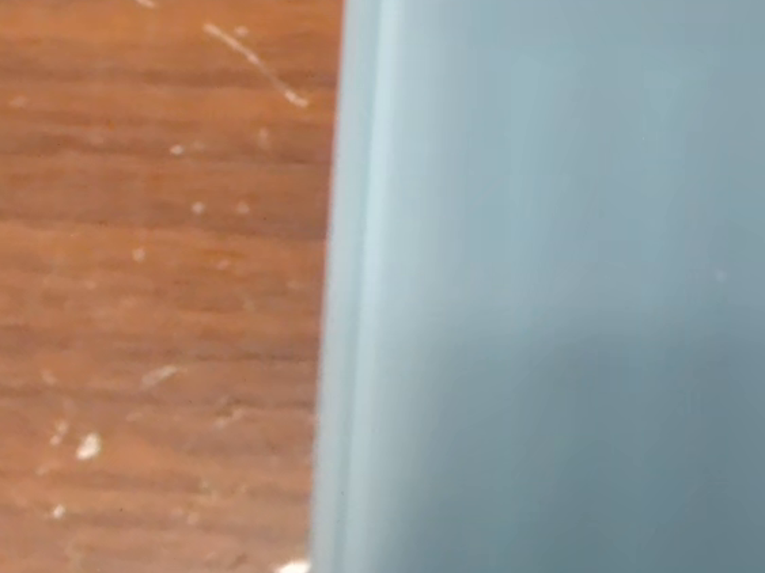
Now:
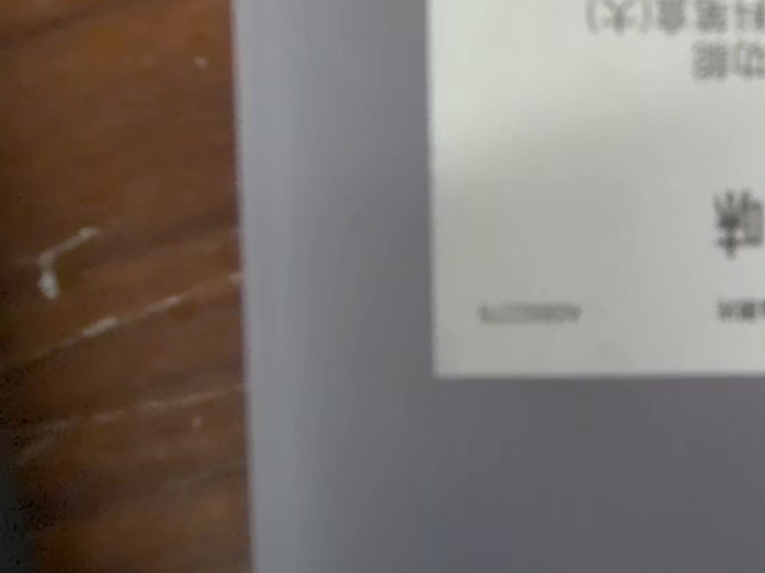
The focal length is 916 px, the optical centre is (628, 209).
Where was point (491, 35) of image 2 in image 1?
out of view
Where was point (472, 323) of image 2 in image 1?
out of view
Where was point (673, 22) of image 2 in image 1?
out of view
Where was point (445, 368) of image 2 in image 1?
out of view
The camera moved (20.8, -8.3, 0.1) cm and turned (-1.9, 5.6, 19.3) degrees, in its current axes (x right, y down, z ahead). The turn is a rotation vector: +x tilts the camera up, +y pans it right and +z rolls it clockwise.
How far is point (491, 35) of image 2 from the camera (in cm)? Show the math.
In image 1: out of view, so can't triangulate
Depth ≈ 7.0 cm
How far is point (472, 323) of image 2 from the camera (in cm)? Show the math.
In image 1: out of view, so can't triangulate
Depth ≈ 7.0 cm
